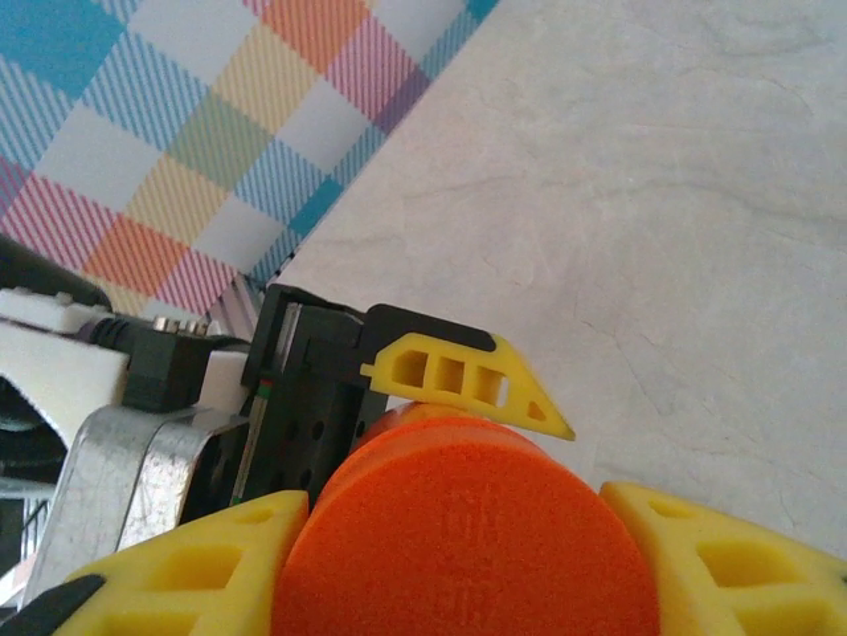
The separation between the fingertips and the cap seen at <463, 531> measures 3.1 cm.
